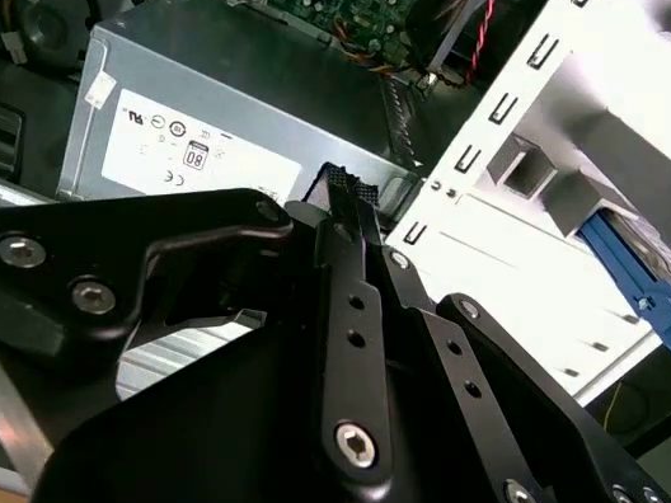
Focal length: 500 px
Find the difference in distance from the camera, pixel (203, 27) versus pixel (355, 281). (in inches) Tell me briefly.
Roughly 5.2 in.
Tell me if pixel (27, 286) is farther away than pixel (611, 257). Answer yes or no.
no
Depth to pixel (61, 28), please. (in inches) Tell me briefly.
I'd say 12.5 in.
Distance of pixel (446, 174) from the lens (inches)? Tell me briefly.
Approximately 7.6 in.
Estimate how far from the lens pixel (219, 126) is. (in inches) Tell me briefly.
Looks like 7.9 in.
